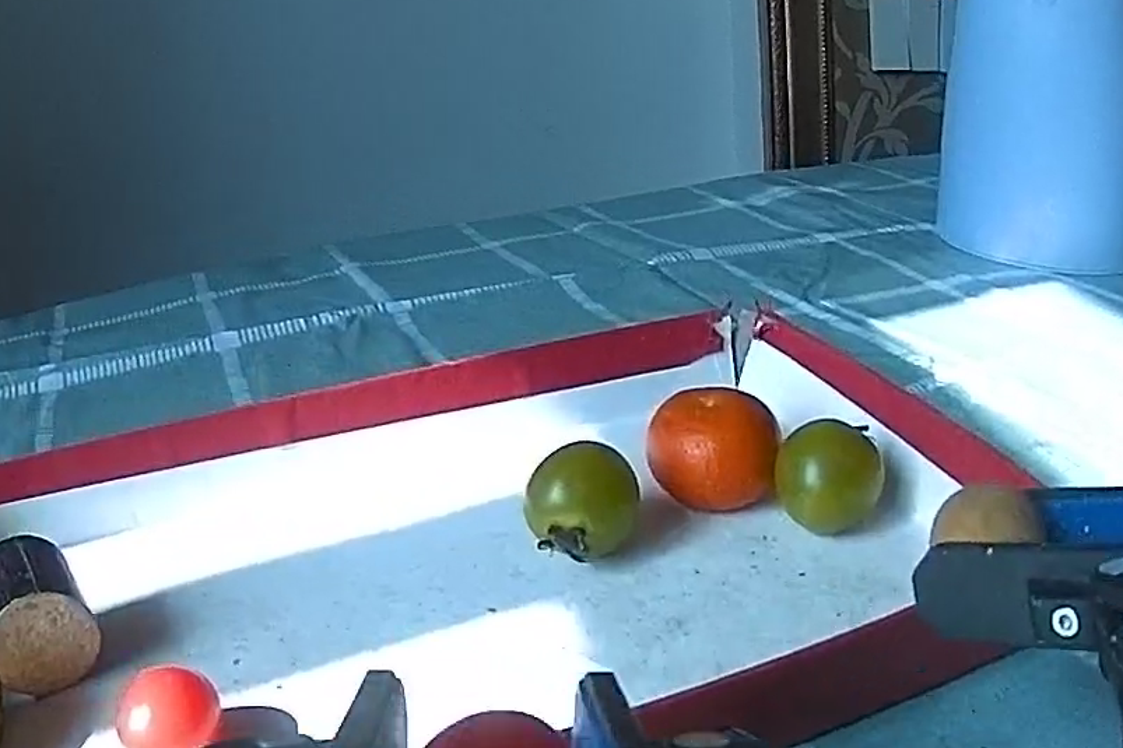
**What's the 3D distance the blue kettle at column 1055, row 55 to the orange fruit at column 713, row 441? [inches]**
Roughly 15.3 inches in a straight line.

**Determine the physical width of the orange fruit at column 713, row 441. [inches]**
Close to 1.7 inches.

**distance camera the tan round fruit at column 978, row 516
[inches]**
7.5 inches.

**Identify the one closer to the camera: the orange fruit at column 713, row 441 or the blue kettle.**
The orange fruit is in front.

